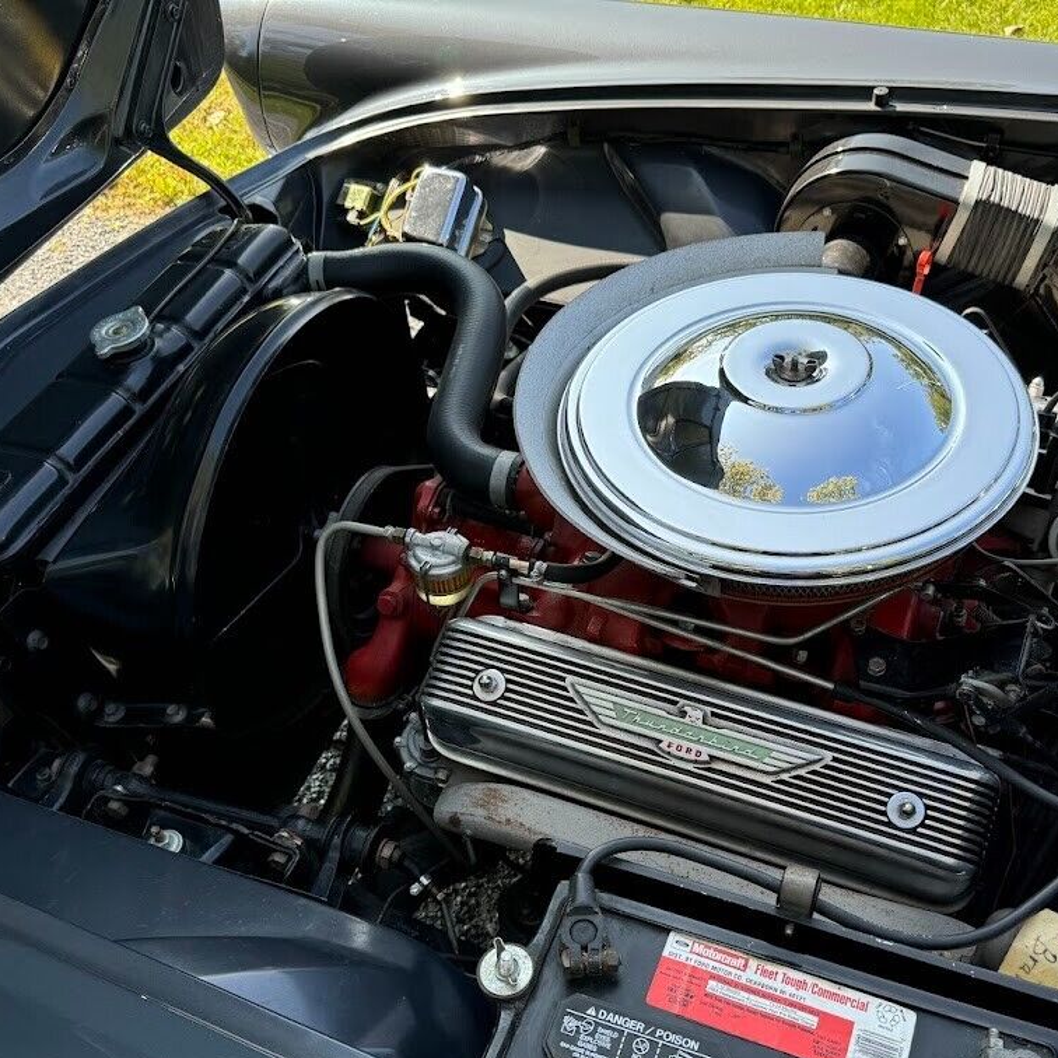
Query: Give an estimate of the overall length of the chrome air cleaner. Use meters.
Result: 0.37 meters
Query: the depth at the chrome valve cover located at (710, 757)? Use meters.
Result: 1.22 meters
